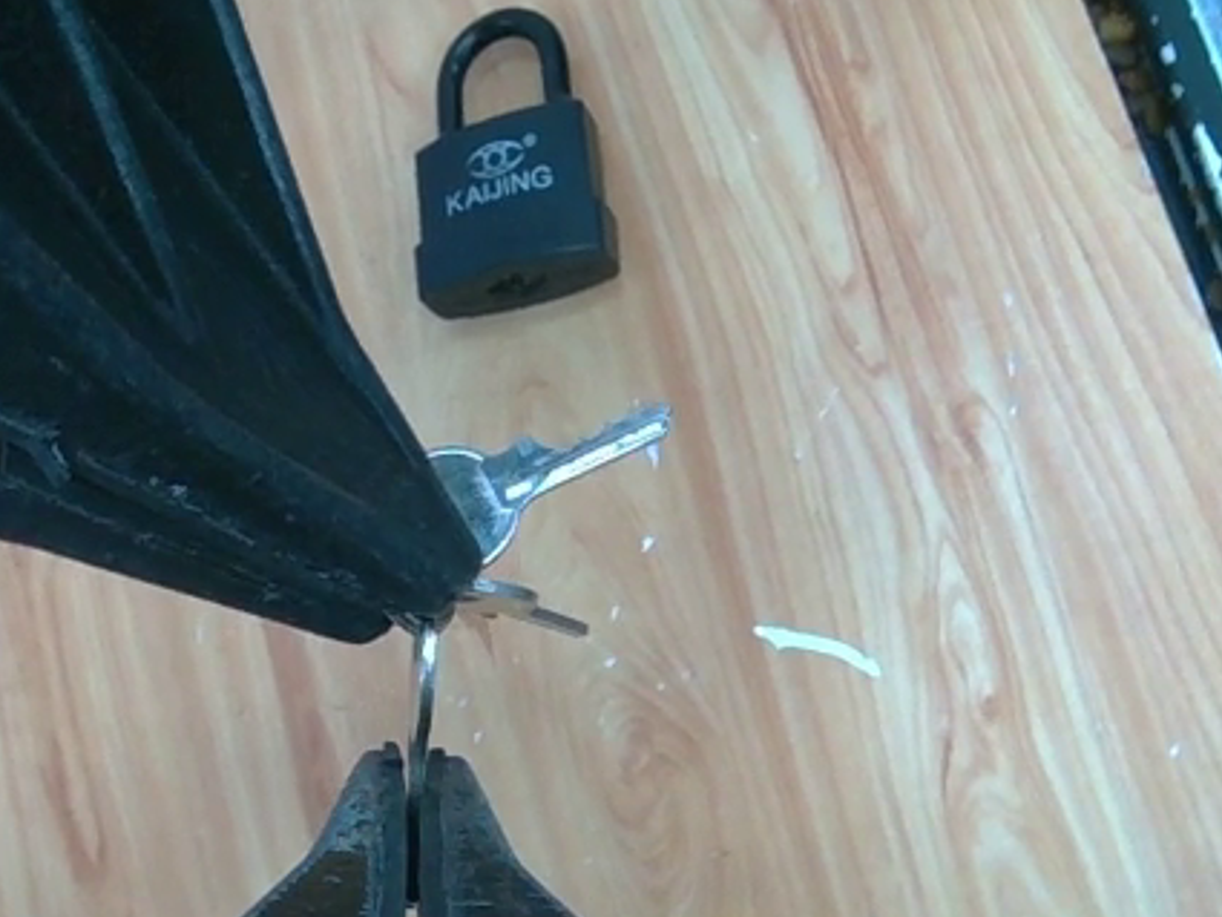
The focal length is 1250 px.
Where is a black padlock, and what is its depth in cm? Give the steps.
Pixel: (518, 225)
Opposite edges: (417, 177), (597, 141)
Span in pixels = √((597 − 417)² + (177 − 141)²) = 184 px
True span ≈ 5.3 cm
Depth = focal length × true span / span in pixels = 1250 × 5.3 / 184 = 36.0 cm
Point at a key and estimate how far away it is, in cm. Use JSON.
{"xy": [501, 478], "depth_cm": 13.3}
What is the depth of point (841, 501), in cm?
33.0
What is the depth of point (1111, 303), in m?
0.306
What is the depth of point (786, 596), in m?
0.334
